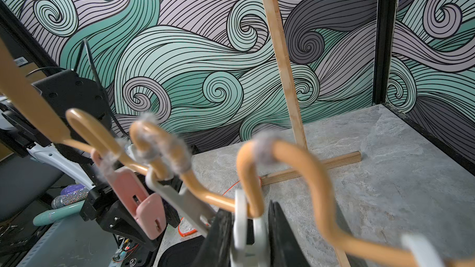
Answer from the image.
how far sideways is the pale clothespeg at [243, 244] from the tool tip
Left: 2 millimeters.
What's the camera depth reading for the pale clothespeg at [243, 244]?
Approx. 76 millimeters.
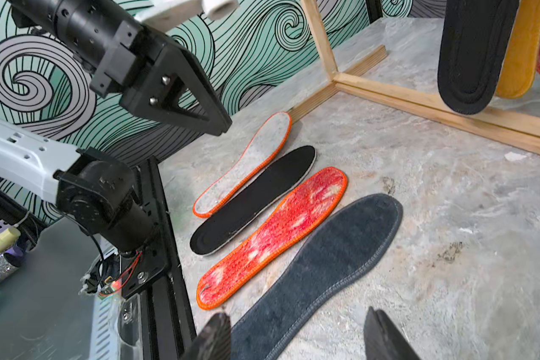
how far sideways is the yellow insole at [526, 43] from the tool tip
Right: 233 millimeters.
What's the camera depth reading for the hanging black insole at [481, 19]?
Approx. 263 millimeters.
